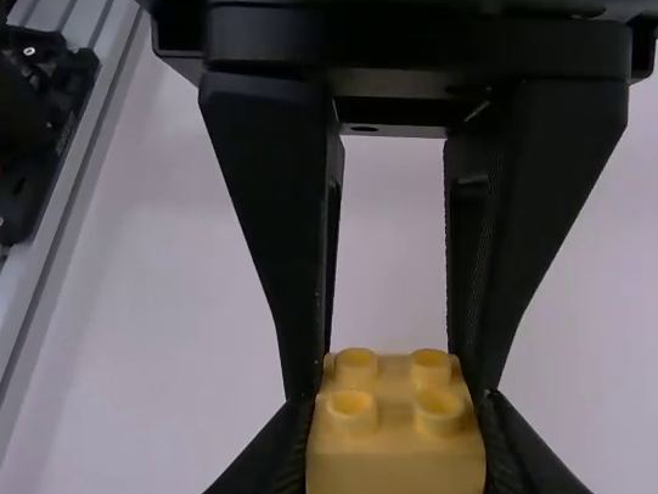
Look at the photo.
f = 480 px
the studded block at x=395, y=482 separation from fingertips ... 1.5 cm.
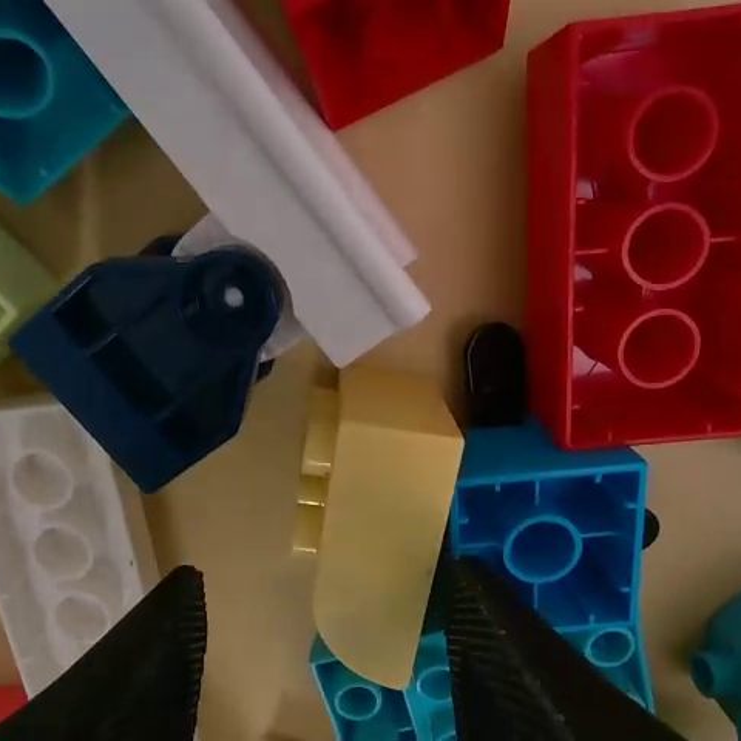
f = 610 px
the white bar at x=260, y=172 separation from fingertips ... 6.4 cm.
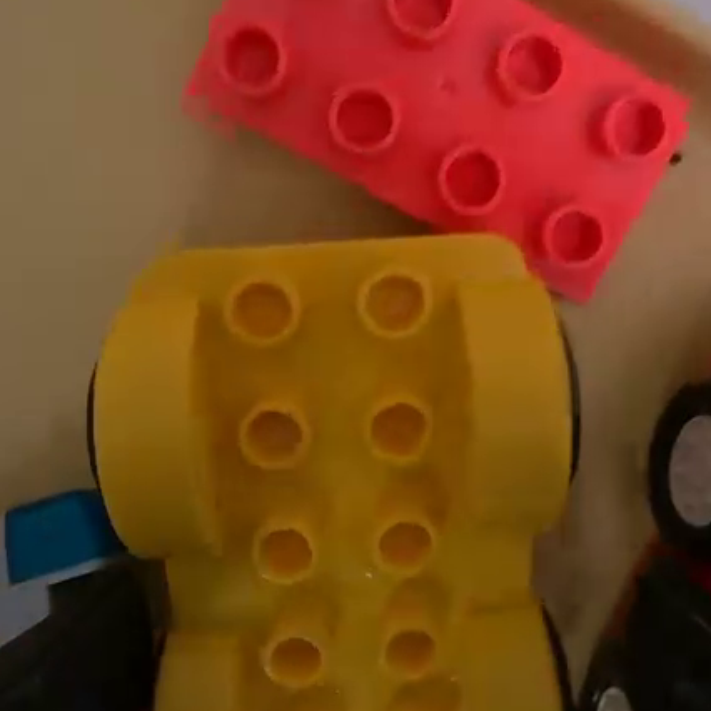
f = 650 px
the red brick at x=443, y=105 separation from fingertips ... 7.1 cm.
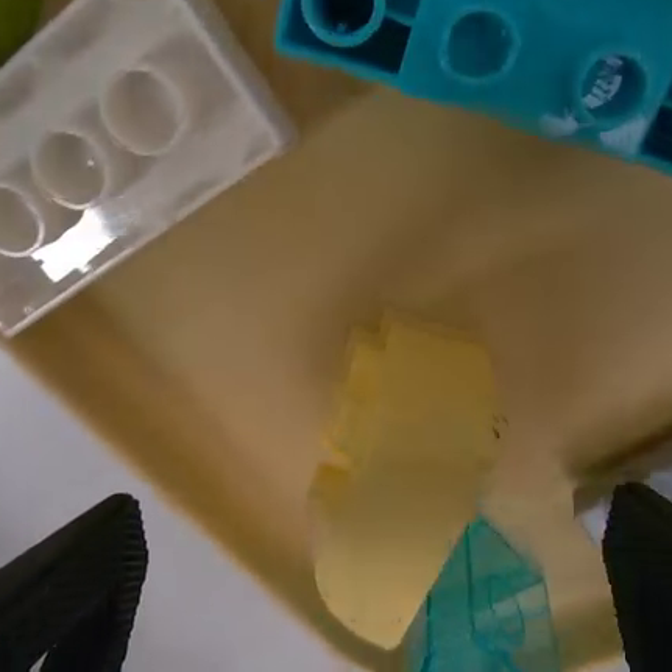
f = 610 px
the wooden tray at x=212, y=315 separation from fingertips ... 5.2 cm.
